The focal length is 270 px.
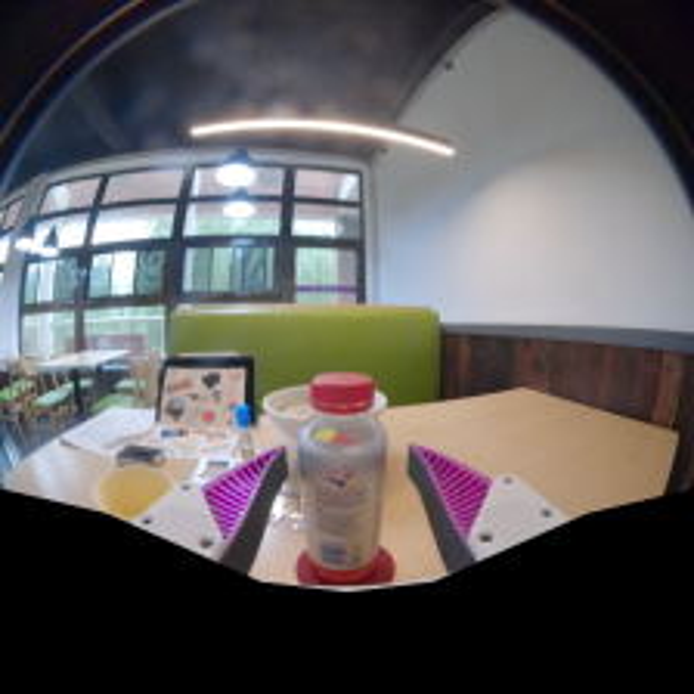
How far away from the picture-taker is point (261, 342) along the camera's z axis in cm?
122.2

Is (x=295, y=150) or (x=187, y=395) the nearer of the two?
(x=187, y=395)

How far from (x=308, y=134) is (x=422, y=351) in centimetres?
301.9

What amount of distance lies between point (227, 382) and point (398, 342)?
38.15 inches

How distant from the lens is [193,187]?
244.6 cm

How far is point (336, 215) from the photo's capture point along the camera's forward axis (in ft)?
10.81

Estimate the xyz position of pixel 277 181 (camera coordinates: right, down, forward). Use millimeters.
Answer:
(-919, -2113, 2932)

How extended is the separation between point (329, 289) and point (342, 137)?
2070 millimetres

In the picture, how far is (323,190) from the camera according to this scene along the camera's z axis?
319.9 cm

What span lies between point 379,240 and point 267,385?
91.11 inches

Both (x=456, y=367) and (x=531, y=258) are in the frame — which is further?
(x=456, y=367)

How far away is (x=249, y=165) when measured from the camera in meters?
1.65

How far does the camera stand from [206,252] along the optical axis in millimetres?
2653

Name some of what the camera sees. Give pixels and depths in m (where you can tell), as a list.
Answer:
- wooden table (559, 435)
- cup (131, 487)
- white bowl (286, 404): 0.502 m
- clear plastic bottle (345, 472)

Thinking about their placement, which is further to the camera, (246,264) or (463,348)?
(246,264)

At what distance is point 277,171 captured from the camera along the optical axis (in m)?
2.91

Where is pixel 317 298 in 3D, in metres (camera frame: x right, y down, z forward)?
(-0.379, -0.565, 3.246)

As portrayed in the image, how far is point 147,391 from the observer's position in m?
1.46
